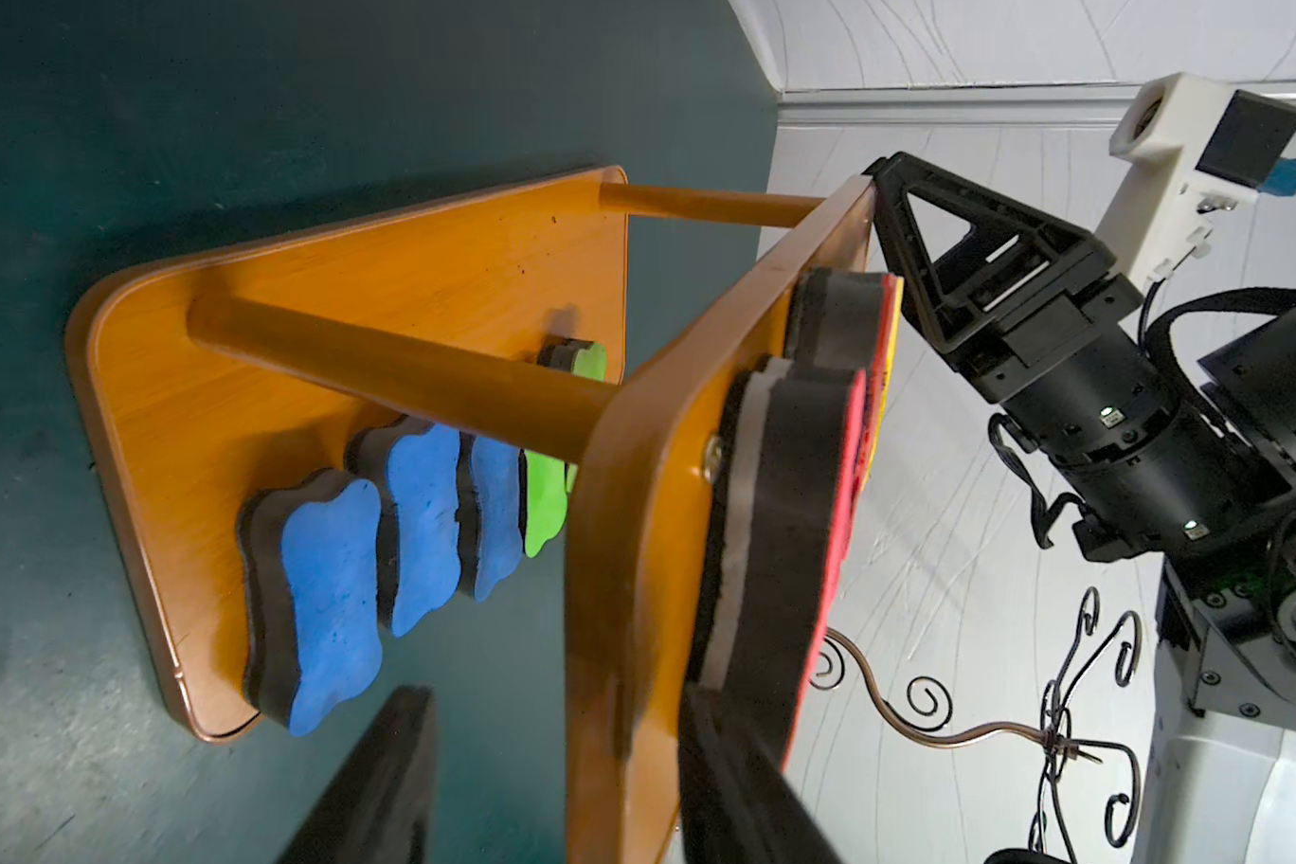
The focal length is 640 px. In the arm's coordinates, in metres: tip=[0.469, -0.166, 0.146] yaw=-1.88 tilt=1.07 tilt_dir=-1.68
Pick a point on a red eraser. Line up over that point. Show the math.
Red eraser: at (837, 503)
Where the gripper would land: (561, 727)
Error right in the image ≈ 0.031 m
Error up in the image ≈ 0.029 m
Image right, in the arm's axes = (cos(yaw), sin(yaw)) = (cos(-1.88), sin(-1.88)) = (-0.304, -0.953)
Image up, in the arm's axes = (-sin(yaw), cos(yaw)) = (0.953, -0.304)
Move = error right × image right + error up × image up = 0.031 × (-0.304, -0.953) + 0.029 × (0.953, -0.304) = (0.018, -0.038) m
New position = tip + move = (0.469, -0.166) + (0.018, -0.038) = (0.487, -0.204) m
Distance to move = √(0.018² + (-0.038)²) = 0.042 m
Lined up already (within 0.02 m)? 0.042 ≥ 0.02, so no
